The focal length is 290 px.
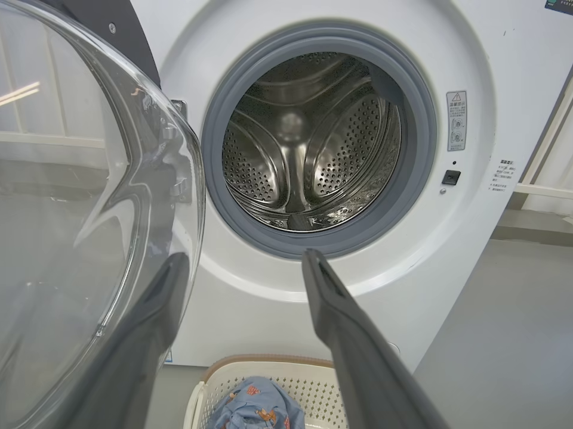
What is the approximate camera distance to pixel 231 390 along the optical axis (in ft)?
1.548

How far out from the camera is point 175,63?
32.3cm

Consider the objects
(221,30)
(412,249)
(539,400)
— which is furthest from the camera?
(539,400)

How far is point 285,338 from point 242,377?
98 millimetres

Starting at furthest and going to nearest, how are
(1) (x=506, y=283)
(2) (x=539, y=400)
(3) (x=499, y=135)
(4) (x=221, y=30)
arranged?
(1) (x=506, y=283)
(2) (x=539, y=400)
(3) (x=499, y=135)
(4) (x=221, y=30)

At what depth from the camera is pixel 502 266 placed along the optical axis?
1106 mm

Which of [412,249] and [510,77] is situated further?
[412,249]

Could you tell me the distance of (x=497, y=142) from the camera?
0.406m

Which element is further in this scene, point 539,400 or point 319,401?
point 539,400

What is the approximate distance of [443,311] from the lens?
54.1 centimetres

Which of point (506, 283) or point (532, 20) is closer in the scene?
point (532, 20)

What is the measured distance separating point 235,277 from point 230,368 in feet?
0.476

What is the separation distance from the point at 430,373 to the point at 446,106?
0.554m

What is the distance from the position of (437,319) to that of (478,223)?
0.192 metres

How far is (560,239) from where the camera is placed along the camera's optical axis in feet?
4.113

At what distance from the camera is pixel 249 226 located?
42.8cm

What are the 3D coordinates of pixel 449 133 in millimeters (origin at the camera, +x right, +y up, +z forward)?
(214, 107, 413)

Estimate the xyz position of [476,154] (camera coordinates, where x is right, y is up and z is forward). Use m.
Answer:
(0.255, 0.081, 0.426)

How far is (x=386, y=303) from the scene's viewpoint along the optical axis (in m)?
0.520

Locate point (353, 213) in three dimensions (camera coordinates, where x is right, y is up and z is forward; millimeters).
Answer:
(102, 2, 483)

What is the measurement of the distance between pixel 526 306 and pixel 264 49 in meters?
1.030

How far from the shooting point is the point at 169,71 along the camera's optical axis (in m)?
0.324

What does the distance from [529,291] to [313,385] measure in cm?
86.0
